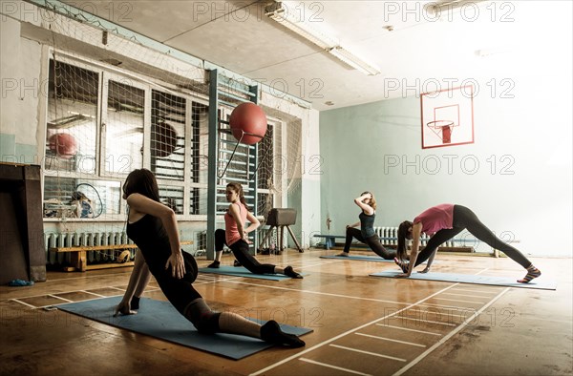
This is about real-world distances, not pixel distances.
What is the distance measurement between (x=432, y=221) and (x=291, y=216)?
369cm

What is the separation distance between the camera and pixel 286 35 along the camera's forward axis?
5.70 metres

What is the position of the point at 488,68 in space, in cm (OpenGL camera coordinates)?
(351, 208, -696)

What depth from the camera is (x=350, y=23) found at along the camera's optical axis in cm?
538

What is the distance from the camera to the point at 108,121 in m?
5.61

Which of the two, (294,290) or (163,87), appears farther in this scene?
(163,87)

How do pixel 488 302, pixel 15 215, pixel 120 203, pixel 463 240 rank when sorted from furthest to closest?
pixel 463 240 > pixel 120 203 > pixel 15 215 > pixel 488 302

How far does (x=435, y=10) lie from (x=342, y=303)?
3.93 m

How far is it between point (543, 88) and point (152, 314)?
7.27 metres

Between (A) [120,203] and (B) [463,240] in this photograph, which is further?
(B) [463,240]

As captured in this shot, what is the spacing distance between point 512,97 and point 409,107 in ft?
6.10

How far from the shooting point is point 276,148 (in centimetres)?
865

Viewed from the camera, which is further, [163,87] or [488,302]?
[163,87]

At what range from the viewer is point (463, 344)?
6.43 ft

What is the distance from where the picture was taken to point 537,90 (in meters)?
6.91

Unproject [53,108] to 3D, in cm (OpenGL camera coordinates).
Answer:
(-297, 101, -509)

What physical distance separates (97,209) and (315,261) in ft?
10.3

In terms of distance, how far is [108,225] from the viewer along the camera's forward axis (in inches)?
219

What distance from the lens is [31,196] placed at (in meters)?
3.95

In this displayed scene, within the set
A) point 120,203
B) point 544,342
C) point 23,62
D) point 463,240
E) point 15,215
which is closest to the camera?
point 544,342

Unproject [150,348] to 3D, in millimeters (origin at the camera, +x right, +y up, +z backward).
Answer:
(-636, -753, -1871)

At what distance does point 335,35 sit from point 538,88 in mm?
3840

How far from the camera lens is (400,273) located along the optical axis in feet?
14.8
